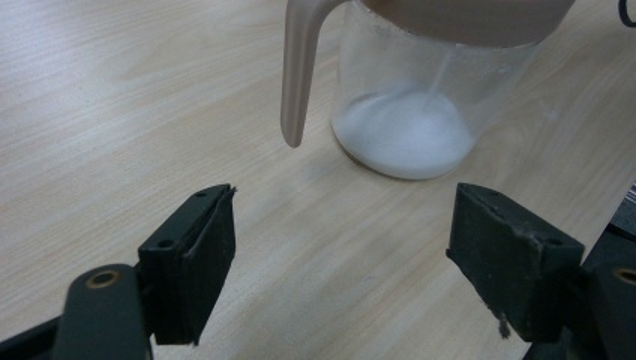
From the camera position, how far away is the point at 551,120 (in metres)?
0.203

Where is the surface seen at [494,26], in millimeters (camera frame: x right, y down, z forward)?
(53, -46, 97)

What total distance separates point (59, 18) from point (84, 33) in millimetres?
29

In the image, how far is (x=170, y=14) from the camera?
0.245m

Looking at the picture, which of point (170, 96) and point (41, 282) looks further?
point (170, 96)

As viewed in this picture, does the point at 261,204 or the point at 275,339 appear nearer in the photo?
the point at 275,339

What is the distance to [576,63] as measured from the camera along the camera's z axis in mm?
245

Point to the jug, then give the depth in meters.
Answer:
(420, 90), 0.125 meters

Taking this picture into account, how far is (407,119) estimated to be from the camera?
5.38 inches

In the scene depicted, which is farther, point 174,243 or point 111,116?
point 111,116

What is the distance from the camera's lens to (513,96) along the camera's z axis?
21.4 centimetres

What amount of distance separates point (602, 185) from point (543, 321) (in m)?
0.155

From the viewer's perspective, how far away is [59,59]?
0.671ft

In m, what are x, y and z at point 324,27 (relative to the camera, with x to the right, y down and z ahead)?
(0.005, -0.117, 0.249)

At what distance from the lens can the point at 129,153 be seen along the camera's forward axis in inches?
6.47

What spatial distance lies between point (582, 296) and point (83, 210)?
0.575 ft

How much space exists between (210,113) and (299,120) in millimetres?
77

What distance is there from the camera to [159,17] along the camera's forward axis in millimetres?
242
